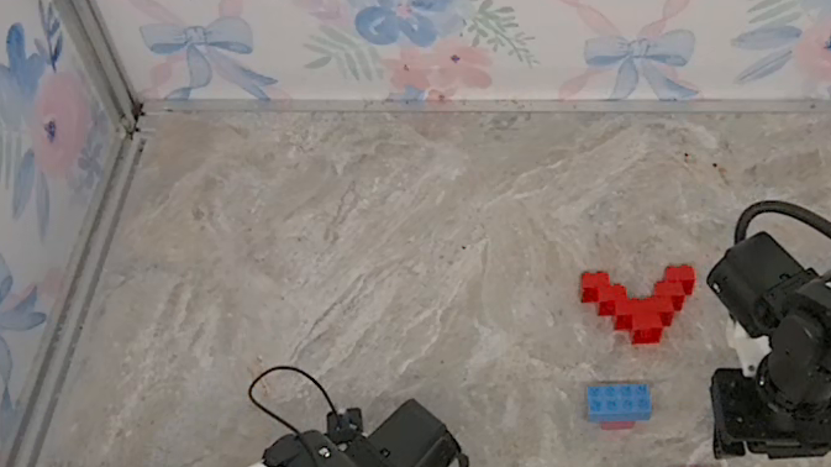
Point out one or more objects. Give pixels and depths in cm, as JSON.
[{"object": "red 2x4 lego brick", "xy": [632, 311], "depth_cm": 100.9}]
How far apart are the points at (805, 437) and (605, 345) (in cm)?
28.8
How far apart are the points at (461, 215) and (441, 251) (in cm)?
5.9
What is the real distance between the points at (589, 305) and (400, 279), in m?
0.22
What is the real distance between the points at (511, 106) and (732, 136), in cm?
29.7
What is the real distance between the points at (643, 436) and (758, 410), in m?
0.21
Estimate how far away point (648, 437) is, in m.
0.94
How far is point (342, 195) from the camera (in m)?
1.14
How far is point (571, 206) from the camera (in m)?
1.13
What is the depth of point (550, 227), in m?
1.11
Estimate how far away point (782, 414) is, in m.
0.74
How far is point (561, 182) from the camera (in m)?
1.16
